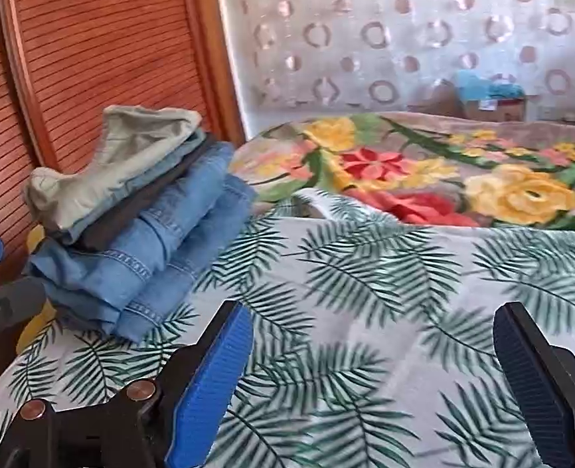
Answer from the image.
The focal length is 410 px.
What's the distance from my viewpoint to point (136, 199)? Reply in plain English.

About 0.421 m from the camera.

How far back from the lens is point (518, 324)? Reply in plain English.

I'd say 0.092 m.

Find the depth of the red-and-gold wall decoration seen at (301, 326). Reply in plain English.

I can't find the red-and-gold wall decoration in this picture.

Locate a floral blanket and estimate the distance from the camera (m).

(508, 181), 0.972 m

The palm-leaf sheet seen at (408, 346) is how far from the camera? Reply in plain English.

I'd say 0.329 m.

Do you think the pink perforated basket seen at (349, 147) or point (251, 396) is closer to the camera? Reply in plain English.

The camera can't see the pink perforated basket from here.

